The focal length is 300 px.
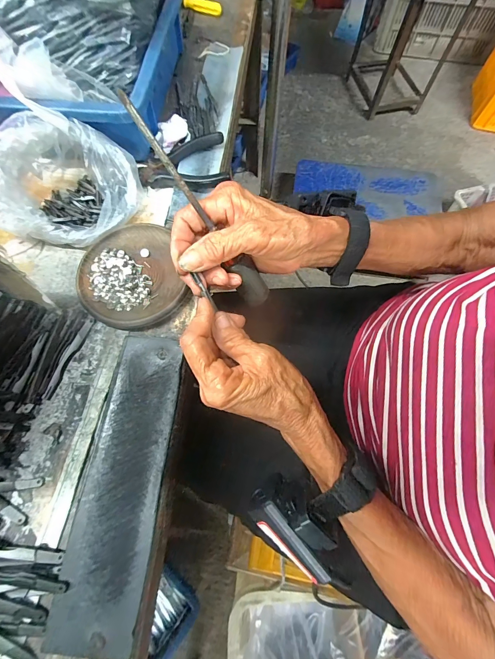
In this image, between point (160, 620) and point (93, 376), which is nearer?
point (93, 376)

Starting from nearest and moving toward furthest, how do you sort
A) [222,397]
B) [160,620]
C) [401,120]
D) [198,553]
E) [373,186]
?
[222,397], [160,620], [198,553], [373,186], [401,120]

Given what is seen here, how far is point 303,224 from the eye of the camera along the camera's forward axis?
0.22 meters

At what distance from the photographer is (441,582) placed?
0.673 feet

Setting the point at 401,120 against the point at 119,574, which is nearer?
the point at 119,574

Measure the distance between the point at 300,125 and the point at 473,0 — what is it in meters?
0.84

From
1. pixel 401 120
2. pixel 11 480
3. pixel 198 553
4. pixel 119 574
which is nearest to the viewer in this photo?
pixel 119 574

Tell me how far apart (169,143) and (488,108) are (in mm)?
1510

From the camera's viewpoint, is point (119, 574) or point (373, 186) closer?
point (119, 574)

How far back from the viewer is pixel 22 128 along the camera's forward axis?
0.863ft

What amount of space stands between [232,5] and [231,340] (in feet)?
2.07

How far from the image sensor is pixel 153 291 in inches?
11.74

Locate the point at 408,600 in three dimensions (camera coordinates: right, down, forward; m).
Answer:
(0.106, 0.178, 0.211)

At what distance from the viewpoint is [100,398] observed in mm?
265

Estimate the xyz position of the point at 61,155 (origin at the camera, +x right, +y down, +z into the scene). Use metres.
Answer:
(-0.196, -0.185, 0.303)

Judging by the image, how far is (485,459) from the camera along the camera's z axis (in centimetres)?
19.4

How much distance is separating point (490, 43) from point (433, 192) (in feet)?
3.36

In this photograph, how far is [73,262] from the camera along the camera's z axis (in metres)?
0.31

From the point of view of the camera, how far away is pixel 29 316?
272 millimetres

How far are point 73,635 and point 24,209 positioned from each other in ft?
1.15

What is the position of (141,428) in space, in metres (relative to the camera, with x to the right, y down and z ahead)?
(-0.087, 0.079, 0.250)

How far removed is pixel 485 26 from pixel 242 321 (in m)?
2.00

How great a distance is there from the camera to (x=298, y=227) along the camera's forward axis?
214mm
